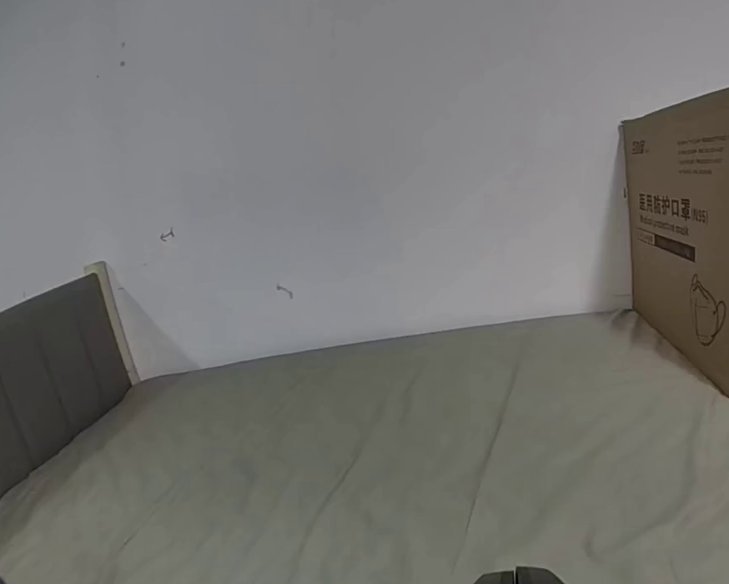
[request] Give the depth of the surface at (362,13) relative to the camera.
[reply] 1.112 m
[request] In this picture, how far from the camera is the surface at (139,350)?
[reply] 1.461 m
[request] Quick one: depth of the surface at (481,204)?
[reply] 1.156 m
